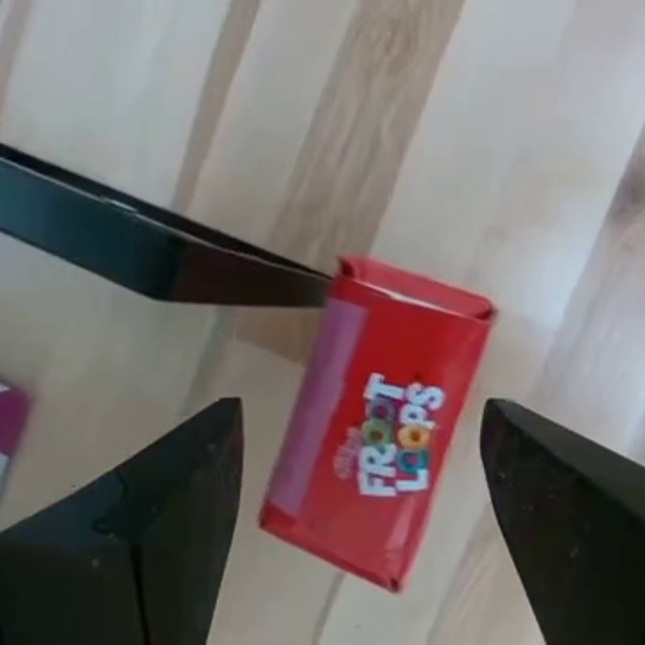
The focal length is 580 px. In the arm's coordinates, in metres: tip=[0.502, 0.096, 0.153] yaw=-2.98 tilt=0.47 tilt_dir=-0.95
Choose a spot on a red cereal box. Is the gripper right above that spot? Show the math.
Red cereal box: at (380, 430)
Where the gripper would land: (381, 410)
Error right in the image ≈ 0.000 m
Error up in the image ≈ -0.005 m
Image right, in the arm's axes = (cos(yaw), sin(yaw)) = (cos(-2.98), sin(-2.98)) = (-0.987, -0.161)
Image up, in the arm's axes = (-sin(yaw), cos(yaw)) = (0.161, -0.987)
Move = error right × image right + error up × image up = 0.000 × (-0.987, -0.161) + (-0.005) × (0.161, -0.987) = (-0.001, 0.005) m
Target = tip + move = (0.502, 0.096) + (-0.001, 0.005) = (0.501, 0.101) m
Distance to move = √((-0.001)² + 0.005²) = 0.005 m
Lined up (within 0.02 m)? 0.005 < 0.02, so yes
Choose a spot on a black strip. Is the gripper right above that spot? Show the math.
Black strip: at (0, 197)
Where the gripper would land: (381, 410)
Error right in the image ≈ -0.061 m
Error up in the image ≈ 0.040 m
Image right, in the arm's axes = (cos(yaw), sin(yaw)) = (cos(-2.98), sin(-2.98)) = (-0.987, -0.161)
Image up, in the arm's axes = (-sin(yaw), cos(yaw)) = (0.161, -0.987)
Move = error right × image right + error up × image up = -0.061 × (-0.987, -0.161) + 0.040 × (0.161, -0.987) = (0.067, -0.030) m
Target = tip + move = (0.502, 0.096) + (0.067, -0.030) = (0.569, 0.066) m
Distance to move = √(0.067² + (-0.030)²) = 0.073 m
Lined up (within 0.02 m)? 0.073 ≥ 0.02, so no
